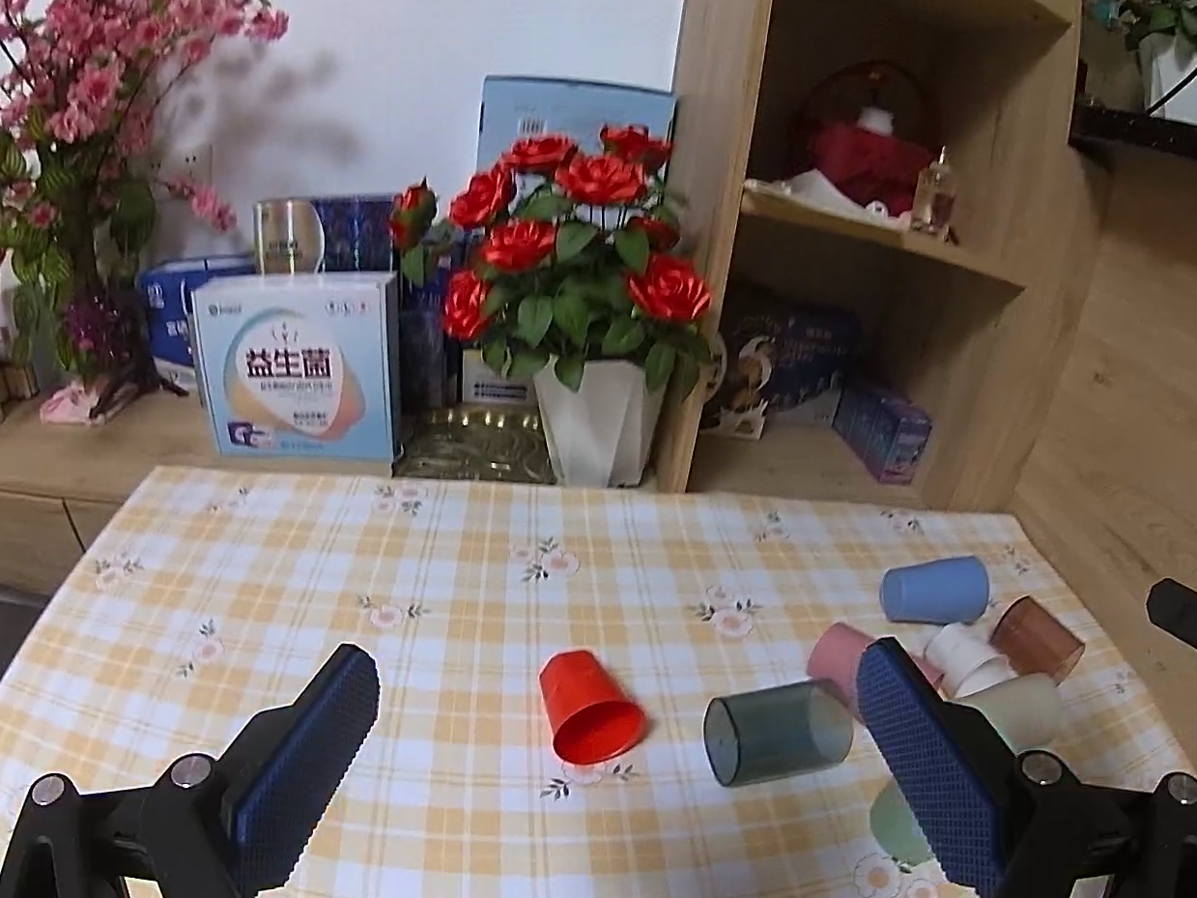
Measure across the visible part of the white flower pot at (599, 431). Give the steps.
Real size ≈ 13.4 cm
Opposite edges: (543, 426), (656, 421)
Apparent size = √((656 − 543)² + (426 − 421)²) = 113 px
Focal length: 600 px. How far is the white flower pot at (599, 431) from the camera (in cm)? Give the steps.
Depth = focal length × real size / apparent size = 600 × 13.4 / 113 = 71.2 cm
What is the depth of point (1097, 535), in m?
0.600
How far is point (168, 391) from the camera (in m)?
0.853
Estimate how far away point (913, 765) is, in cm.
8.2
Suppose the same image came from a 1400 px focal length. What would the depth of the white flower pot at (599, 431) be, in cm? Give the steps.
Depth = focal length × real size / apparent size = 1400 × 13.4 / 113 = 166.0 cm
